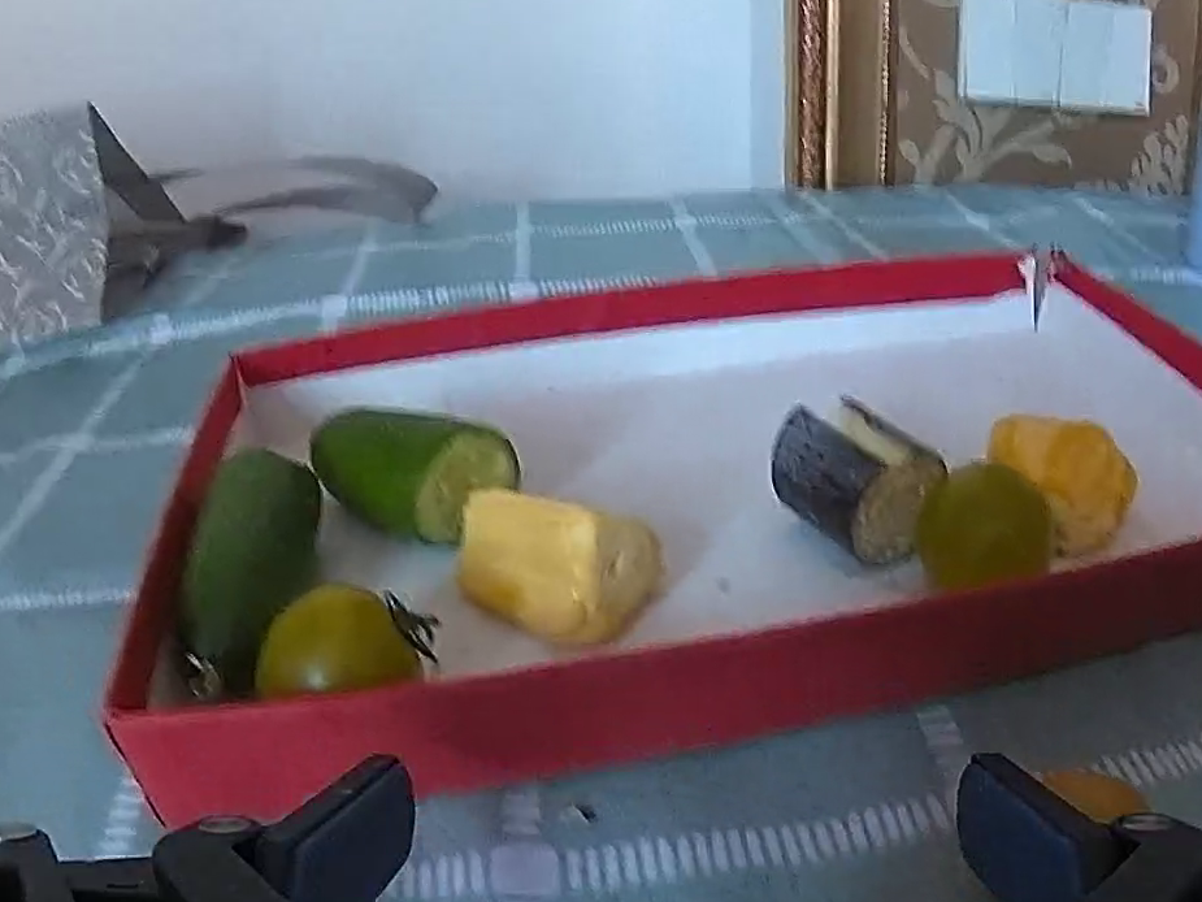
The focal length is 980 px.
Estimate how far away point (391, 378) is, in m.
0.33
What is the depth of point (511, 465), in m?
0.25
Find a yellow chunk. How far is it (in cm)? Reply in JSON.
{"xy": [556, 569], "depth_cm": 21.4}
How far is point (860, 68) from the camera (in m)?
0.63
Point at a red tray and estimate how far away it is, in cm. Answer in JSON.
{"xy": [650, 399], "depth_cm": 33.0}
